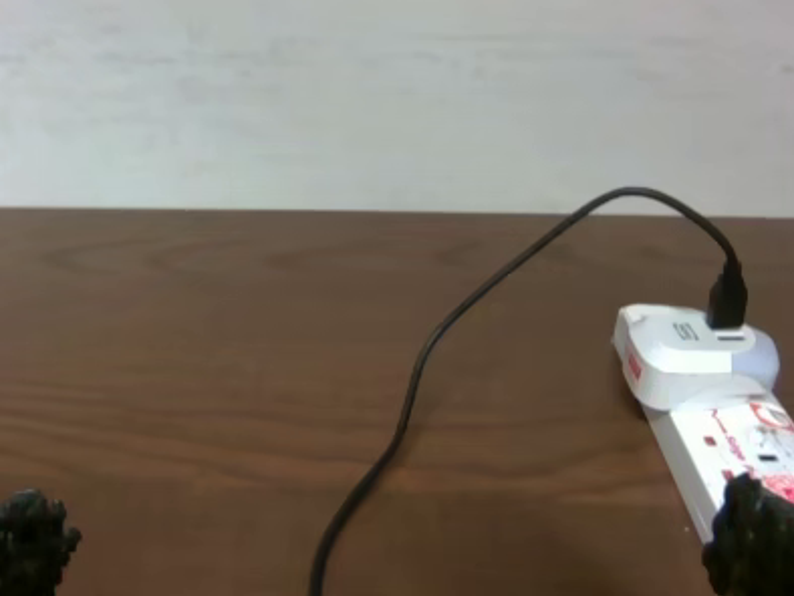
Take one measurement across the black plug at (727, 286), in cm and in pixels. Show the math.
Real span ~ 3.4 cm
Endpoints: (727, 262), (727, 329)
Span in pixels = 329 - 262 = 67 px
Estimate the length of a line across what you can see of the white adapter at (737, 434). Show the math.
Real span ~ 6.8 cm
Endpoints: (671, 471), (785, 409)
Span in pixels = sqrt((785 - 671)**2 + (471 - 409)**2) = 130 px
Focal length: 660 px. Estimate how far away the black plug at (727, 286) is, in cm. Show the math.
Depth = focal length * real span / span in pixels = 660 * 3.4 / 67 = 33.5 cm
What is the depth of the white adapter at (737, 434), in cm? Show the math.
Depth = focal length * real span / span in pixels = 660 * 6.8 / 130 = 34.5 cm
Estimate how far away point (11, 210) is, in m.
0.65
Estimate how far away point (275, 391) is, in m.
0.39
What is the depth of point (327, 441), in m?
0.35
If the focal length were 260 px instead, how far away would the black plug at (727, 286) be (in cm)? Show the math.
Depth = focal length * real span / span in pixels = 260 * 3.4 / 67 = 13.2 cm
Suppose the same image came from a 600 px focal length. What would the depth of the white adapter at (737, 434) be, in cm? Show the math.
Depth = focal length * real span / span in pixels = 600 * 6.8 / 130 = 31.4 cm
